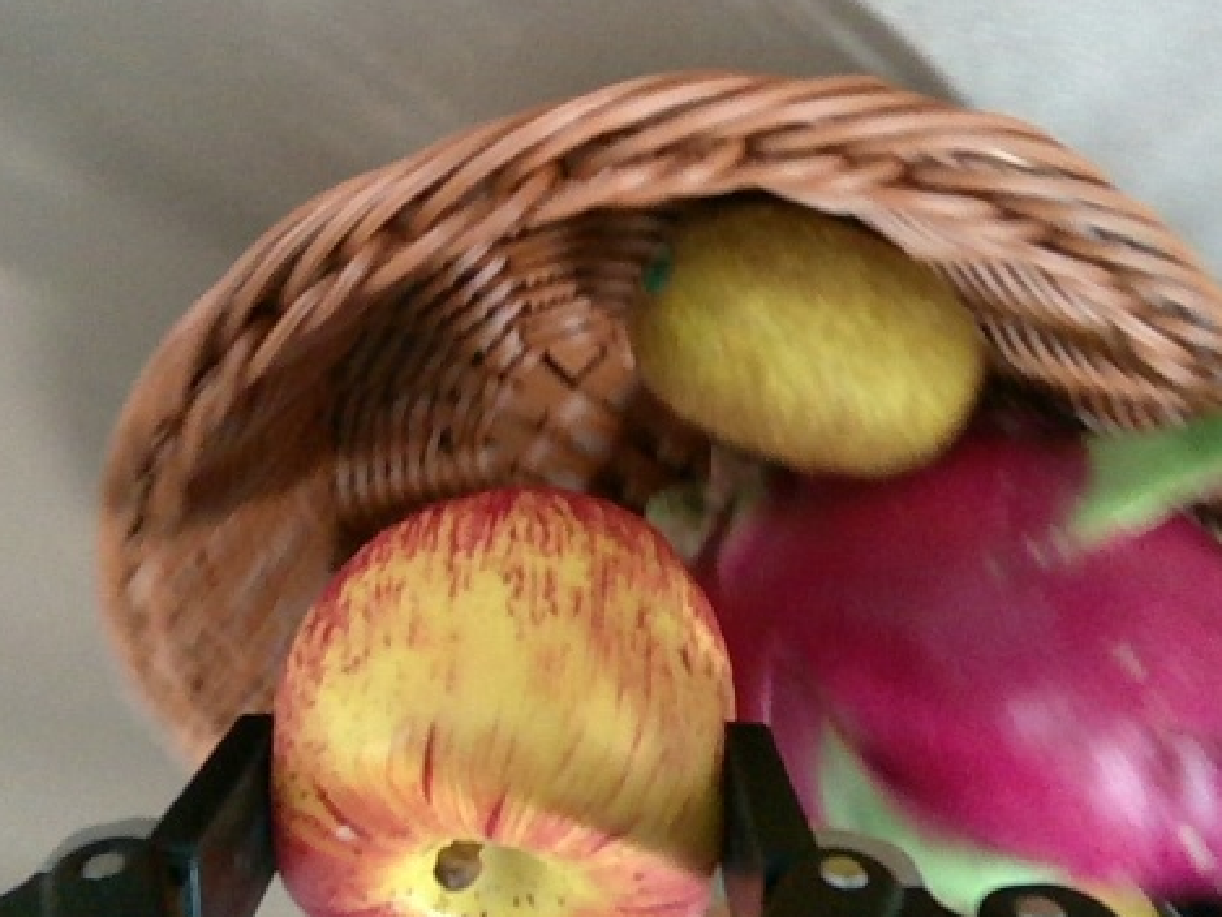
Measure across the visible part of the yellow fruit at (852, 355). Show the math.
Physical size ≈ 6.6 cm
Opposite edges: (643, 289), (979, 396)
Size in the image = √((979 − 643)² + (396 − 289)²) = 353 px
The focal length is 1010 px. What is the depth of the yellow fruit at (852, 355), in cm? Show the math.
Distance = focal length × physical size / size in the image = 1010 × 6.6 / 353 = 18.9 cm
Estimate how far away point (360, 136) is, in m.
0.21
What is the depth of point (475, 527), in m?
0.14
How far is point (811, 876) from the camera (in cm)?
11.3
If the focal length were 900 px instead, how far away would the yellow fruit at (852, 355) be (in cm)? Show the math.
Distance = focal length × physical size / size in the image = 900 × 6.6 / 353 = 16.8 cm
